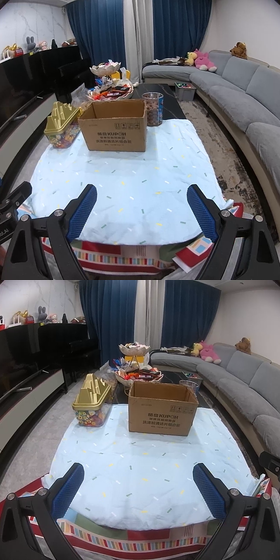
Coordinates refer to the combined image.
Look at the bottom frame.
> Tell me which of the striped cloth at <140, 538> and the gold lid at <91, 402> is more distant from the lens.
The gold lid
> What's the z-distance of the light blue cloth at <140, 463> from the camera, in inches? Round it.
15 inches
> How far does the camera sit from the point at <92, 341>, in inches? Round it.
83 inches
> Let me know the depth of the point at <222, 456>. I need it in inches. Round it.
16 inches
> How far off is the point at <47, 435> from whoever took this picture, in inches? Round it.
40 inches
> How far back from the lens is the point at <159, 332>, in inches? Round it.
91 inches
